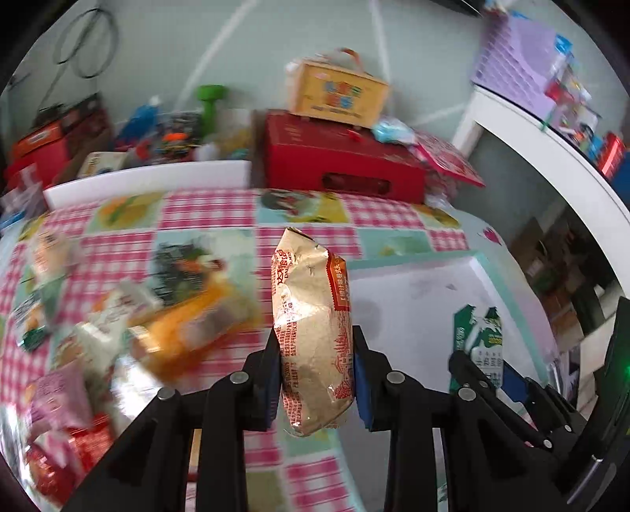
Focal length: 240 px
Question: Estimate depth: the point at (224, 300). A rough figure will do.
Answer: about 7 in

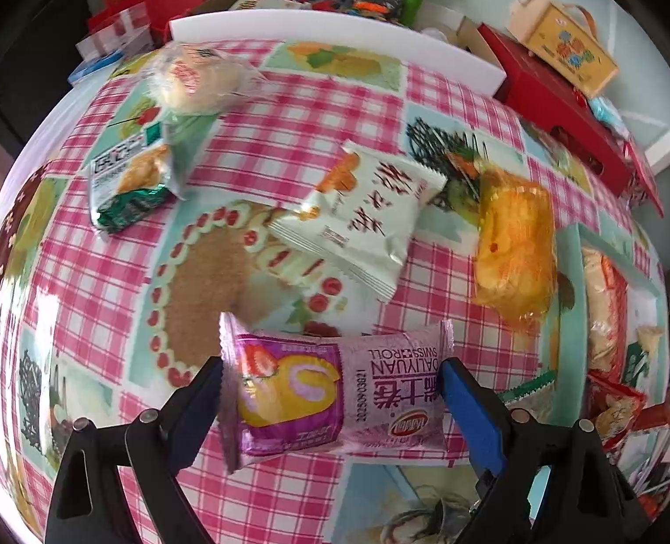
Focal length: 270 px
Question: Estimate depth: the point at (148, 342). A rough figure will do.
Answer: about 4 in

